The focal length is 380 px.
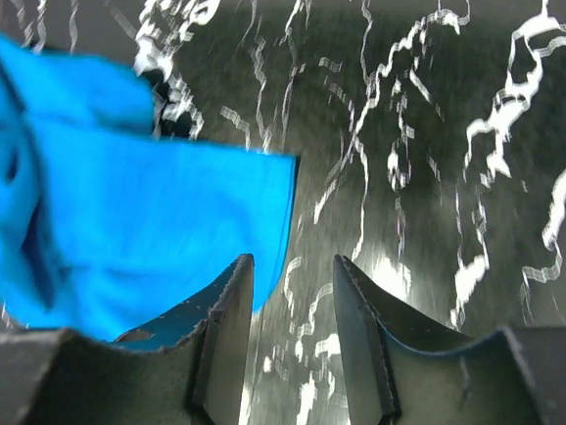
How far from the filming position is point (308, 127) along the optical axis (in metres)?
0.23

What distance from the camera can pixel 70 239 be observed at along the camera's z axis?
22.8 cm

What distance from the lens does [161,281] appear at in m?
0.25

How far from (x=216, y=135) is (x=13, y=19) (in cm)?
17.5

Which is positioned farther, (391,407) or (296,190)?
(296,190)

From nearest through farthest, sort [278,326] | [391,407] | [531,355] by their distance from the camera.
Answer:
[531,355] < [391,407] < [278,326]

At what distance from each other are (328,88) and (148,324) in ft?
0.60

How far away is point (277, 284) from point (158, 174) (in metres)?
0.11

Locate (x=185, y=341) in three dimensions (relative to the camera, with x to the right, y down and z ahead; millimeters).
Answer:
(-17, 23, 69)

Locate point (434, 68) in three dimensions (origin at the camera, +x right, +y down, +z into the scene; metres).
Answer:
(0.083, -0.079, 0.207)

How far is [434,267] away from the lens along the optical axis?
0.23 meters

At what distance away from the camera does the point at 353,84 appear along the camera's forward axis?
22.1 cm

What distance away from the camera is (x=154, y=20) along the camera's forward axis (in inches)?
9.75

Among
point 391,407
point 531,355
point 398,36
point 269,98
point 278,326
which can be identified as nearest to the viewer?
point 531,355

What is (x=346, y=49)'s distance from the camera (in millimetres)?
218

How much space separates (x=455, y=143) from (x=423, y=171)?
0.02 metres

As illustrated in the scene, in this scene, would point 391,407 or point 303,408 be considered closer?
point 391,407

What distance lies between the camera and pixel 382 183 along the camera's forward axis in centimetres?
23.0

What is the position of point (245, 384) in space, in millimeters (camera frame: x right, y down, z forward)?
(-29, 133, 295)

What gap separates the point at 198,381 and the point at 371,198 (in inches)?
7.27

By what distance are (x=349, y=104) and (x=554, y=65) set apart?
10.7 cm

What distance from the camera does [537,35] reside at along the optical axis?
0.19 meters

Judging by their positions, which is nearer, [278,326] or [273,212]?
[273,212]
